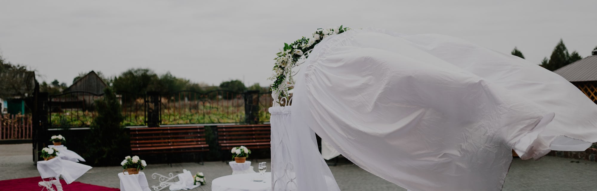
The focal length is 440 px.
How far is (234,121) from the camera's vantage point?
13.5 m

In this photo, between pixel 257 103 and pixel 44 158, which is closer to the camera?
pixel 44 158

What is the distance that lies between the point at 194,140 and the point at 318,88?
889 centimetres

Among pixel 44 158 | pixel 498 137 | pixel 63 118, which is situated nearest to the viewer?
pixel 498 137

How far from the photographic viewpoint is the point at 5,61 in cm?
2777

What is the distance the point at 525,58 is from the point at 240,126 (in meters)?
15.2

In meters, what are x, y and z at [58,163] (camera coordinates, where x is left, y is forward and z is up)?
(3.60, 6.57, -1.01)

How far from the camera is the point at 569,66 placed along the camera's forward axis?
44.2 ft

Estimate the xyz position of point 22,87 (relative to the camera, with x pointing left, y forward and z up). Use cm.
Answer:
(1714, 2727, 49)

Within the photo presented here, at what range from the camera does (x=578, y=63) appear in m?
13.3

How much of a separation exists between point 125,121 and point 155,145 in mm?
2121

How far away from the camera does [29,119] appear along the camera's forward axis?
19469mm

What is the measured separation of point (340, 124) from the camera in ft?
11.3

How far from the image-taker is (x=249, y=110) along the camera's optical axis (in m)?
13.1

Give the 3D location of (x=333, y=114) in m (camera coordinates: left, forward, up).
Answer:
(-0.28, 3.46, -0.15)

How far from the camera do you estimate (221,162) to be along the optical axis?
12.1 meters

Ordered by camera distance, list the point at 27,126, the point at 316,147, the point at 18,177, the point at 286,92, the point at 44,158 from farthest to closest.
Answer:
the point at 27,126, the point at 18,177, the point at 44,158, the point at 286,92, the point at 316,147

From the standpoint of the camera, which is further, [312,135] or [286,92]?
[286,92]

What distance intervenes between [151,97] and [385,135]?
34.2 feet

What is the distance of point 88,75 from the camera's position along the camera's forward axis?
31641mm

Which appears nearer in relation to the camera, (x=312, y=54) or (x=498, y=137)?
(x=498, y=137)

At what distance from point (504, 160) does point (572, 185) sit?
21.0 feet

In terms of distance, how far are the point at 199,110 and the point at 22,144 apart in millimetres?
9121
